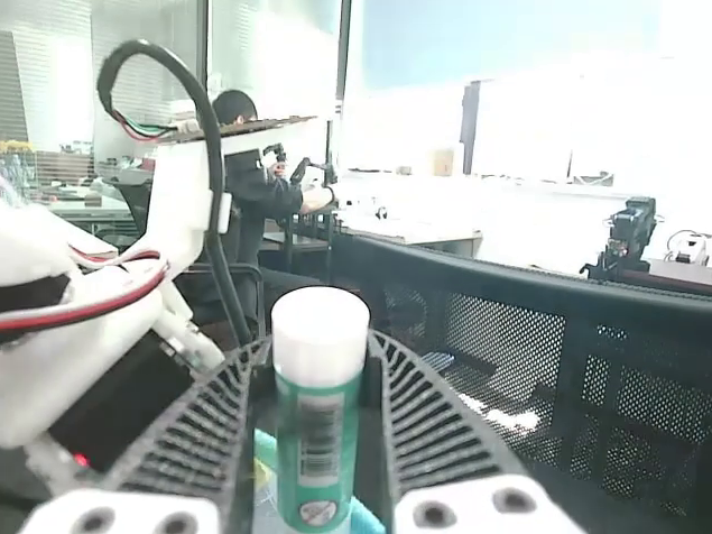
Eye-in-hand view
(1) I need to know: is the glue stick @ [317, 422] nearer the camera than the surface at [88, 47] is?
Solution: Yes.
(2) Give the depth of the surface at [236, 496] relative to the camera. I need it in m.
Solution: About 0.079 m.
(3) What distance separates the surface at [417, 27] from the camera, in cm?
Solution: The depth is 239.1 cm.
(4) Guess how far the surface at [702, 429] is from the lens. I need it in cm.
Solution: 41.4 cm.
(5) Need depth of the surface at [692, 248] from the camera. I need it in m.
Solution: 1.260 m from the camera.
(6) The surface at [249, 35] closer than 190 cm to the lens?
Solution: No.
